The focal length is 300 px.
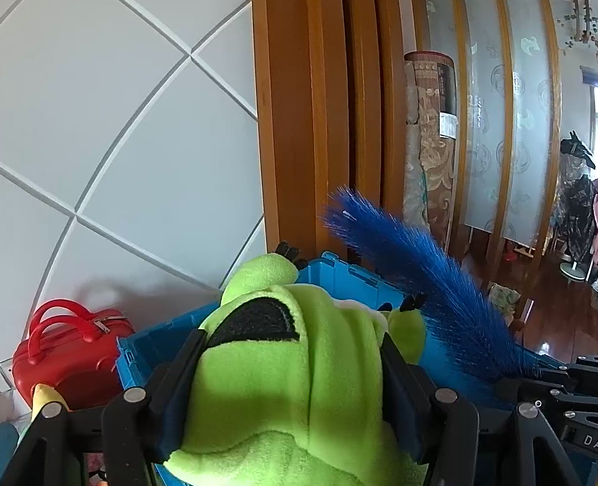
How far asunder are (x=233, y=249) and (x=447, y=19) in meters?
1.380

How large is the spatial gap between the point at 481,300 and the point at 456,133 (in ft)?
3.616

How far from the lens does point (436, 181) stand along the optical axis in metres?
1.056

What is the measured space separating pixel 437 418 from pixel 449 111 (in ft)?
3.932

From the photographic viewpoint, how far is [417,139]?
3.296 feet

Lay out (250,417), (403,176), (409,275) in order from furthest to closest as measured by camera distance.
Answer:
(403,176), (409,275), (250,417)

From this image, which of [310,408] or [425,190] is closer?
[310,408]

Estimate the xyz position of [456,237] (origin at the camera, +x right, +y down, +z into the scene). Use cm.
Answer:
(75.8, -3.2, 131.7)

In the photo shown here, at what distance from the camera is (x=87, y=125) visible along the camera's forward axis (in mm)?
461

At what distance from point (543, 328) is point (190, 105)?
2696 millimetres

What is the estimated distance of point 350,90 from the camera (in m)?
0.720

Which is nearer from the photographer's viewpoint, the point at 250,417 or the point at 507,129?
the point at 250,417

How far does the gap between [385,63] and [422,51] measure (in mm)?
310

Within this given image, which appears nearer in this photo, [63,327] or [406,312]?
[406,312]

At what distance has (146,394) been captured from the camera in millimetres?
71

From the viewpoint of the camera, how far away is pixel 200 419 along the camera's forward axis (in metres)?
0.076

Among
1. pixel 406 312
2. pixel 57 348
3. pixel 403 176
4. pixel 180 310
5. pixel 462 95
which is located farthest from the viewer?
pixel 462 95

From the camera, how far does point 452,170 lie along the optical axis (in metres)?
1.078

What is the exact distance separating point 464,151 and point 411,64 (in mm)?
454

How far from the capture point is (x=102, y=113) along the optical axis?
474 millimetres

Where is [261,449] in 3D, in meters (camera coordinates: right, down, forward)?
(-0.011, 0.061, 0.075)

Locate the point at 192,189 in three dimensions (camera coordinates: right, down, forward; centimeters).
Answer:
(-24.4, -12.6, 66.2)

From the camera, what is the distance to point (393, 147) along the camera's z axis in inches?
34.11
